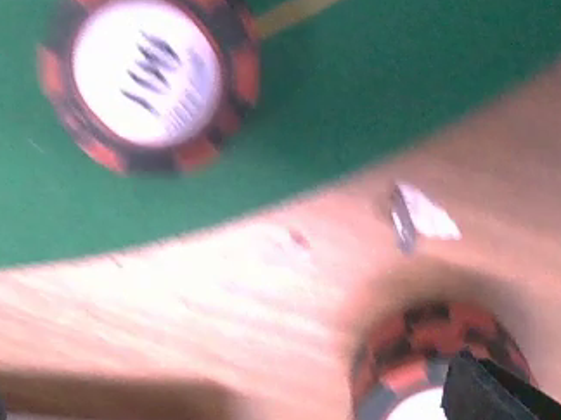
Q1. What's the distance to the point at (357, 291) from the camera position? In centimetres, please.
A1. 15.9 cm or so.

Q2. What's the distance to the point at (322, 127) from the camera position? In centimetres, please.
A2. 14.3 cm or so.

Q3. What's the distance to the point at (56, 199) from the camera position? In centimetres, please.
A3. 14.9 cm or so.

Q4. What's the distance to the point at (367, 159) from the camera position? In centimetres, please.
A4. 14.6 cm or so.

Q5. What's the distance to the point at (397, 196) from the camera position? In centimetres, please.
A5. 15.0 cm or so.

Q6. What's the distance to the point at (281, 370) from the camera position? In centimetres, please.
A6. 16.7 cm or so.

